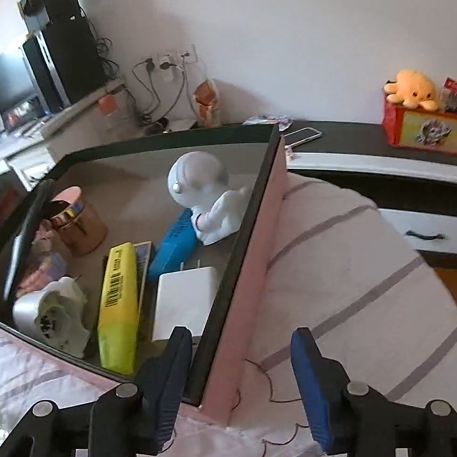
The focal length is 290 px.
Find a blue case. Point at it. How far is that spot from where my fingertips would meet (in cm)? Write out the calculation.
Where the fingertips would meet: pixel (241, 343), depth ≈ 12.9 cm
Blue case: pixel (175, 242), depth ≈ 21.4 cm
Forward = object depth − fingertip depth = 21.4 − 12.9 = 8.5 cm
Right of the fingertips ≈ -4.9 cm
Down from the fingertips ≈ -5.2 cm
Distance = √(forward² + right² + down²) = √(8.5² + (-4.9)² + (-5.2)²) = 11.1 cm
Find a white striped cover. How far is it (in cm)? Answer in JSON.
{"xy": [363, 279], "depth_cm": 18.1}
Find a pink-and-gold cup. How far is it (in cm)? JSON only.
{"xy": [76, 220], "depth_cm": 22.9}
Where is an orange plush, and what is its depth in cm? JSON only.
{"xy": [415, 91], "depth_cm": 67.7}
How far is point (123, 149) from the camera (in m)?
0.295
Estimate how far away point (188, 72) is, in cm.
99.5
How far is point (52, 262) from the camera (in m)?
0.214
